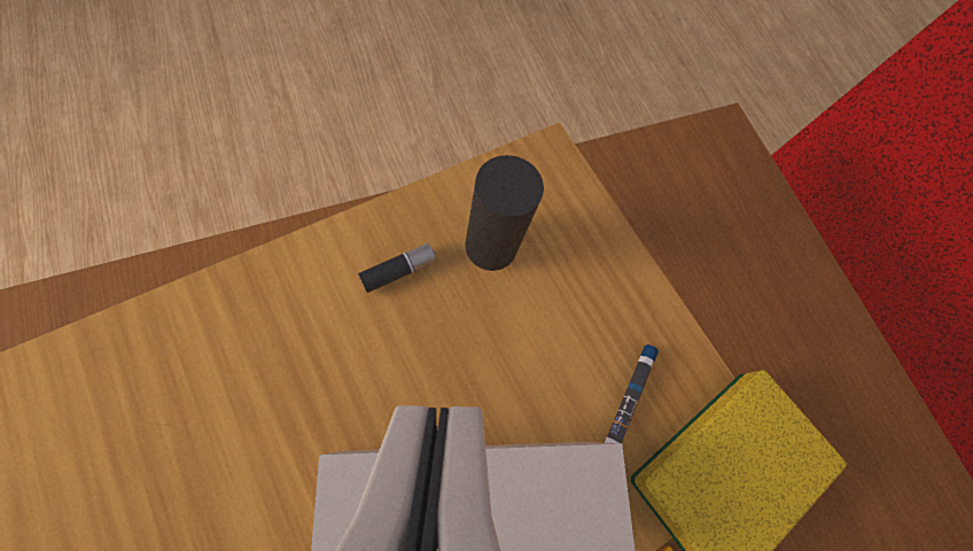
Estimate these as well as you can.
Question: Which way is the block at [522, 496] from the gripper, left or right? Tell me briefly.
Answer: From what I can see, right.

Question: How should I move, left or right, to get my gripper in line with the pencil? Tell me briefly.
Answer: Should be right.

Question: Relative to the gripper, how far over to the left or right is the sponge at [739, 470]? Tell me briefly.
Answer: Approximately 15.9 cm to the right.

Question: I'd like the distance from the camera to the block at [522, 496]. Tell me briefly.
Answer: Approximately 21.4 cm.

